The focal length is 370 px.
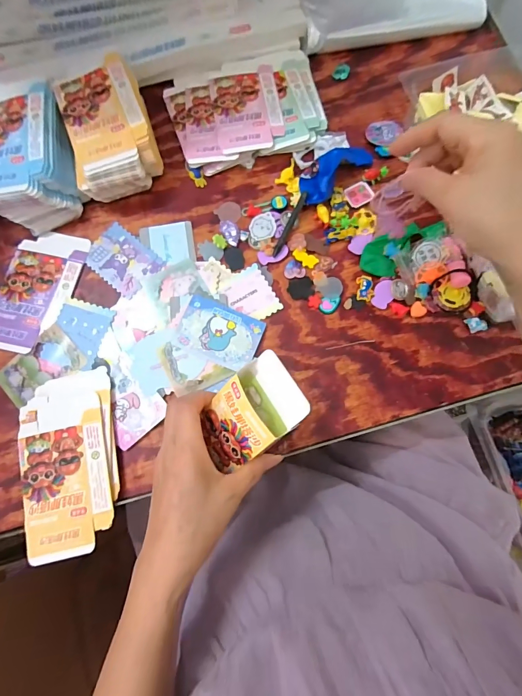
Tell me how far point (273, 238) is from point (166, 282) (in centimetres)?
13.4

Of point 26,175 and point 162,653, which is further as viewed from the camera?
point 26,175

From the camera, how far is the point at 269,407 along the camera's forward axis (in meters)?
0.318

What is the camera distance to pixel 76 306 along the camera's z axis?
16.50 inches

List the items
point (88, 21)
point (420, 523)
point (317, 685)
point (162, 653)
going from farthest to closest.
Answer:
point (88, 21) > point (420, 523) > point (162, 653) > point (317, 685)

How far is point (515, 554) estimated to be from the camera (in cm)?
53.0

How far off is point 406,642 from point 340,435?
0.616ft

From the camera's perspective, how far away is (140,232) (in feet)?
1.449

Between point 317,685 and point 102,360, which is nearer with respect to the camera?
point 317,685

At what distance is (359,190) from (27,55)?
1.420ft

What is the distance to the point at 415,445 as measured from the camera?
443 millimetres

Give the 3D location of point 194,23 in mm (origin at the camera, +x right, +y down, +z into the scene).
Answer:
(-85, -414, 467)

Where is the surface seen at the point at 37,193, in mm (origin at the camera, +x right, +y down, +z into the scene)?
(-245, -169, 401)

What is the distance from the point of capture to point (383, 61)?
0.497 meters

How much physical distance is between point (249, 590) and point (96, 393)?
0.242 metres

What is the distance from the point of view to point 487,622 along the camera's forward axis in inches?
8.70

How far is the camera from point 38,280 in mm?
426

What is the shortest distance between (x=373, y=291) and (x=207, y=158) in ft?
0.844

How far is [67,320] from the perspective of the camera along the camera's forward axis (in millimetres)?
414

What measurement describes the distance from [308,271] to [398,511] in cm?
27.9

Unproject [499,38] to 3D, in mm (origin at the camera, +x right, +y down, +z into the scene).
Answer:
(326, -424, 502)

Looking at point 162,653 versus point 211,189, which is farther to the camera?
point 211,189

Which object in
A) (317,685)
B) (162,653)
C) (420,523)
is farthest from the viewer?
(420,523)
